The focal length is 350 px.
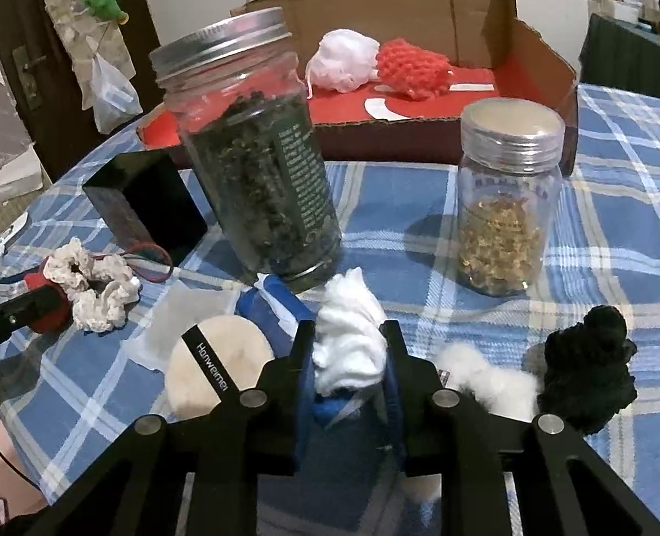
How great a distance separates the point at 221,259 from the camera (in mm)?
206

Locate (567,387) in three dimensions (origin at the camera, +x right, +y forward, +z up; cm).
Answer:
(7.7, 9.0, -4.1)

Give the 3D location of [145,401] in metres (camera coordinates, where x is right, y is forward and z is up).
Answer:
(-0.090, 0.143, -0.066)

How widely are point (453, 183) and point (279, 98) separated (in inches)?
5.01

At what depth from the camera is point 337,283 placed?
0.130 m

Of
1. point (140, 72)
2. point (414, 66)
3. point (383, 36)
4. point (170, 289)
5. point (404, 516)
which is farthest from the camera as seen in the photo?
point (140, 72)

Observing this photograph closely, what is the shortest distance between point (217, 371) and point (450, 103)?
30.3cm

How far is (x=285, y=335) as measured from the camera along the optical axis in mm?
138

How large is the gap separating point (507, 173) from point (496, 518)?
0.103 meters

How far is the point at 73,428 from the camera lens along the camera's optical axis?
0.135 metres

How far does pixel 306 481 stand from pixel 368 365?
52 millimetres

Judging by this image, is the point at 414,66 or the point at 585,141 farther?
the point at 414,66

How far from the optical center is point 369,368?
10.2 cm

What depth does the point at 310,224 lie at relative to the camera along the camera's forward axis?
15.3cm

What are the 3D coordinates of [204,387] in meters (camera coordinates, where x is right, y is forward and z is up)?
(-0.052, 0.132, -0.050)

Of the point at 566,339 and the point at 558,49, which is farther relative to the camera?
the point at 558,49

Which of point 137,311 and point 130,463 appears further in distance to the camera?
point 137,311

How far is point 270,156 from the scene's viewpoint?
12.6 centimetres

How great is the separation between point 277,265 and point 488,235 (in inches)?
3.74

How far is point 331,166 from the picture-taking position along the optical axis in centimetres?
22.8

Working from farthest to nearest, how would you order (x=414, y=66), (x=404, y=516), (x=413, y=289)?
1. (x=414, y=66)
2. (x=413, y=289)
3. (x=404, y=516)

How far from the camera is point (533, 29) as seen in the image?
0.212 meters

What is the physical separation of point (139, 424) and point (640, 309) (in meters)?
0.185
